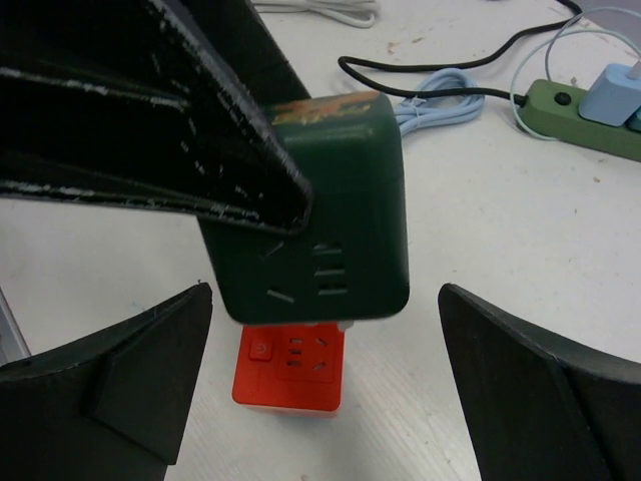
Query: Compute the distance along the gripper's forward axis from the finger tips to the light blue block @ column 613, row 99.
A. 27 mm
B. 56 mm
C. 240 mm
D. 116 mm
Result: C. 240 mm
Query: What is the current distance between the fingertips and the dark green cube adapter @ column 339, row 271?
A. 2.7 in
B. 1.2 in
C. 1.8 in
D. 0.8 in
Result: C. 1.8 in
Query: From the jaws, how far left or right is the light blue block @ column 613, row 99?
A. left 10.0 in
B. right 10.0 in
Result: B. right 10.0 in
